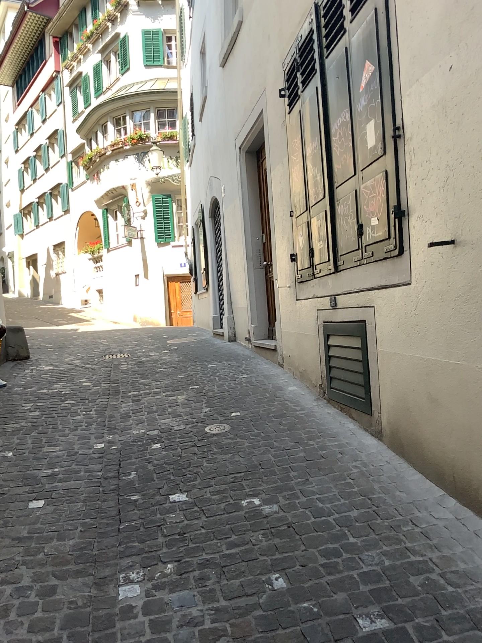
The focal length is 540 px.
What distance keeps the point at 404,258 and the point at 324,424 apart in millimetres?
1455

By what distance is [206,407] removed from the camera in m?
4.49

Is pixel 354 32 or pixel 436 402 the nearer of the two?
pixel 436 402

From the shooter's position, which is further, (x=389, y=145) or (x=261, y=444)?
(x=261, y=444)

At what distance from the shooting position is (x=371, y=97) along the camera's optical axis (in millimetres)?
3174

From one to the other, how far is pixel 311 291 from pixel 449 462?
2237 millimetres

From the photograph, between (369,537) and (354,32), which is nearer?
(369,537)

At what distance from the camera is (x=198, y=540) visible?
2.45 m

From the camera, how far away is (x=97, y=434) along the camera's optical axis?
3.99 meters

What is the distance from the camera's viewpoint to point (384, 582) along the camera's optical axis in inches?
80.5

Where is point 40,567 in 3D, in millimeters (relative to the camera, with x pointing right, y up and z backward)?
(-867, -1065, -2299)

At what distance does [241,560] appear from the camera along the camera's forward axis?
227 centimetres

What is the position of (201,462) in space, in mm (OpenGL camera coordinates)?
(-257, -889, -3342)

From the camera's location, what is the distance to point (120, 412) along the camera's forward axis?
4.54m

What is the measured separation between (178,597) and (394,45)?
2.86 m

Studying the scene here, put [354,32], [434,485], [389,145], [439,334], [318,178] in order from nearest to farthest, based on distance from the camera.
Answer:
[439,334] < [434,485] < [389,145] < [354,32] < [318,178]

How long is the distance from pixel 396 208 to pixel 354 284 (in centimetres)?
83

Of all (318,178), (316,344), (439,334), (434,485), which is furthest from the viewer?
(316,344)

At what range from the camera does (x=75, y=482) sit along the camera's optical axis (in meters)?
3.14

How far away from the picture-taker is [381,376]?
3.36 m

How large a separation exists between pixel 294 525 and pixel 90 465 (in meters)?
1.50

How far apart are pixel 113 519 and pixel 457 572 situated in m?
1.60

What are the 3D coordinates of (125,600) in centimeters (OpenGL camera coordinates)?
(-45, -108, -207)
